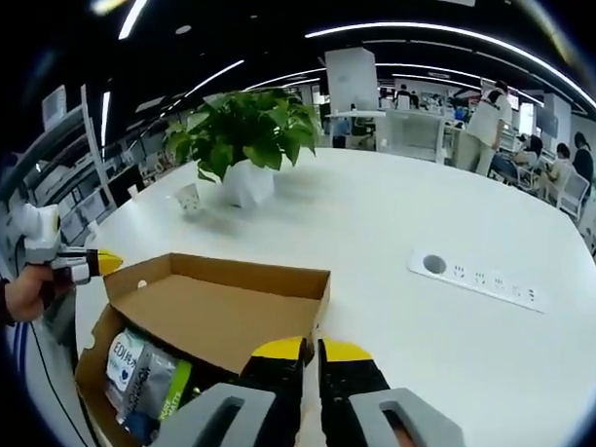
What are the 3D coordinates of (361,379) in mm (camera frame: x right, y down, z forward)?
(24, 60, 60)

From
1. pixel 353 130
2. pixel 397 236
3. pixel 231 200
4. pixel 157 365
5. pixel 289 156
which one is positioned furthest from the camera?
pixel 353 130

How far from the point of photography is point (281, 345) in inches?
3.61

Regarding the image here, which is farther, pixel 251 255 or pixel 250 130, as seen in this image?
pixel 250 130

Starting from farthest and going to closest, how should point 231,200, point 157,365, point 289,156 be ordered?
point 231,200, point 289,156, point 157,365

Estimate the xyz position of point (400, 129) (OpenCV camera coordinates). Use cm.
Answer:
(77.7, -75.6, 133.7)

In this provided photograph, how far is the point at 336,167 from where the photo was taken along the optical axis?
0.684 metres

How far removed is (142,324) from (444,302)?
1.243ft

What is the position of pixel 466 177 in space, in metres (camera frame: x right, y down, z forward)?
(0.592, -0.182, 0.537)

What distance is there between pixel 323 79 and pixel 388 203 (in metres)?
5.711

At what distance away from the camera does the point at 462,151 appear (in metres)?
1.903

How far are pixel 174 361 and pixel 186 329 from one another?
1.54 inches

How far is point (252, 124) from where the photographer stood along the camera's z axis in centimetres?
40.8

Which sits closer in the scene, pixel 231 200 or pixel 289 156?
pixel 289 156

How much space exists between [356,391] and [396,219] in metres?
0.388

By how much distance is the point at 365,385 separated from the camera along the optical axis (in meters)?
0.056

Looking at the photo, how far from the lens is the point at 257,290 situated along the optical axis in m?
0.274

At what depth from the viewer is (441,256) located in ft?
0.926

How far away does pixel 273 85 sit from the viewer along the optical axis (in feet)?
16.155

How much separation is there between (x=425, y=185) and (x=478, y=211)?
0.178 m

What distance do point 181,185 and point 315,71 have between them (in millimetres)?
5518

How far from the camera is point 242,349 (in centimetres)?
15.4

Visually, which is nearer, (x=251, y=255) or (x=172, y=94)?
(x=251, y=255)
